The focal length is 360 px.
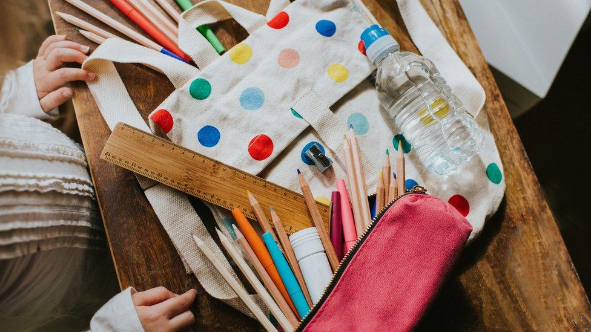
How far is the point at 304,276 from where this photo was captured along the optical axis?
43 centimetres

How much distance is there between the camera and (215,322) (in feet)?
1.54

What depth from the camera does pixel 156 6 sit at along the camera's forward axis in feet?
1.75

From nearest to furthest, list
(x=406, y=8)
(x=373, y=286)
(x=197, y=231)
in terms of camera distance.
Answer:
(x=373, y=286) < (x=197, y=231) < (x=406, y=8)

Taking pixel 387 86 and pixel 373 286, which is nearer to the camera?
pixel 373 286

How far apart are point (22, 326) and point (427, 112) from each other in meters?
0.65

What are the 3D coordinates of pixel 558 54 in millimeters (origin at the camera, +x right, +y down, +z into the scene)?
(528, -225, 724)

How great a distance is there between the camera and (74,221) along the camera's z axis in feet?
1.61

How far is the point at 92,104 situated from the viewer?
50 centimetres

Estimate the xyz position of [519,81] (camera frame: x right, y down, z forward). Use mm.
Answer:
(458, -174, 739)

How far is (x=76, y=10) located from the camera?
1.74ft

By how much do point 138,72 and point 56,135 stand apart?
0.14 meters

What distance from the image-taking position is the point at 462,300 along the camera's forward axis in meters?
0.49

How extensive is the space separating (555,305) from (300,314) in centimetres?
36

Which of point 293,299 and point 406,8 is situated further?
point 406,8

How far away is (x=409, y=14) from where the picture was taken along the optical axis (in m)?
0.55

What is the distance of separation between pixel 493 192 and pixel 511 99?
41 cm

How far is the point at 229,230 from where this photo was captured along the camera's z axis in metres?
0.47

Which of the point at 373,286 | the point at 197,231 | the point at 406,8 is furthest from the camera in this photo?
the point at 406,8

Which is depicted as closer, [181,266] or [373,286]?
[373,286]

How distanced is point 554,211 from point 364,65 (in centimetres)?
79

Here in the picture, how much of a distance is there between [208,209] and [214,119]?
0.12 m

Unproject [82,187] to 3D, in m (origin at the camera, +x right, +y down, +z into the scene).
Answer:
(-0.29, 0.03, 0.50)
